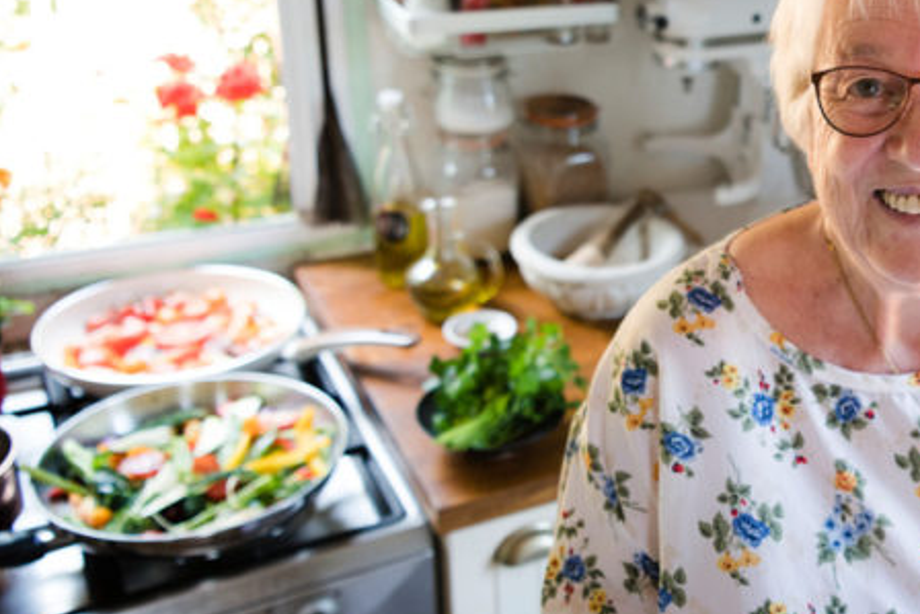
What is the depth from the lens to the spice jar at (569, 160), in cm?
180.4
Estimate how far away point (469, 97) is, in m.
1.701
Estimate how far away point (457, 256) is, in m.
1.641
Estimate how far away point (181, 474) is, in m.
1.249
